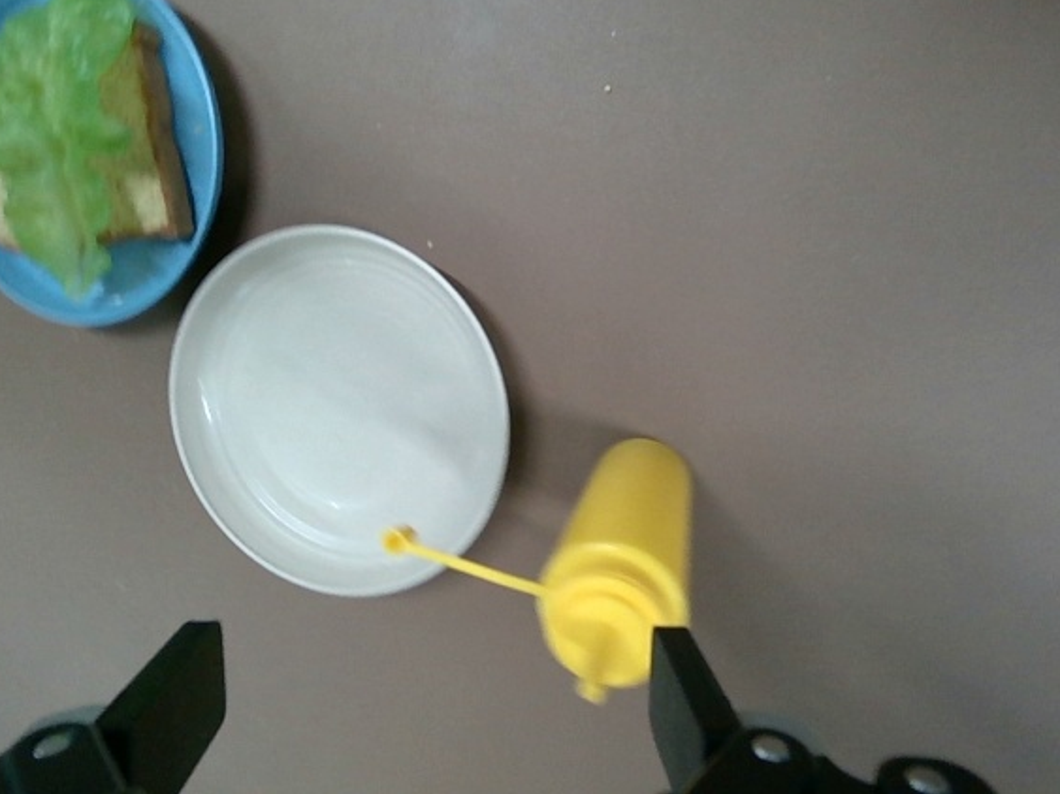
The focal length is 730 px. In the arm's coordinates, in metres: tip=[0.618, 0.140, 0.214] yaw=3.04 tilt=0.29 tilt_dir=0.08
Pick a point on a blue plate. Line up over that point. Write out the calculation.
Blue plate: pixel (145, 266)
Spot straight below the gripper: (587, 426)
Gap right in the image ~ -0.254 m
Gap up in the image ~ 0.082 m
Image right, in the arm's axes = (cos(yaw), sin(yaw)) = (cos(3.04), sin(3.04)) = (-0.995, 0.101)
Image up, in the arm's axes = (-sin(yaw), cos(yaw)) = (-0.101, -0.995)
Move = gap right * image right + gap up * image up = -0.254 * (-0.995, 0.101) + 0.082 * (-0.101, -0.995) = (0.244, -0.107) m
Goal = tip + move = (0.618, 0.140) + (0.244, -0.107) = (0.862, 0.033) m
Length of the move = sqrt(0.244**2 + (-0.107)**2) = 0.266 m
Lined up to begin with (within 0.02 m)? 0.266 >= 0.02, so no
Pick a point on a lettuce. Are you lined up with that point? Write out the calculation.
Lettuce: pixel (42, 134)
Spot straight below the gripper: (587, 426)
Gap right in the image ~ -0.289 m
Gap up in the image ~ 0.152 m
Image right, in the arm's axes = (cos(yaw), sin(yaw)) = (cos(3.04), sin(3.04)) = (-0.995, 0.101)
Image up, in the arm's axes = (-sin(yaw), cos(yaw)) = (-0.101, -0.995)
Move = gap right * image right + gap up * image up = -0.289 * (-0.995, 0.101) + 0.152 * (-0.101, -0.995) = (0.272, -0.180) m
Goal = tip + move = (0.618, 0.140) + (0.272, -0.180) = (0.890, -0.040) m
Length of the move = sqrt(0.272**2 + (-0.180)**2) = 0.326 m
Lined up (within 0.02 m)? 0.326 >= 0.02, so no
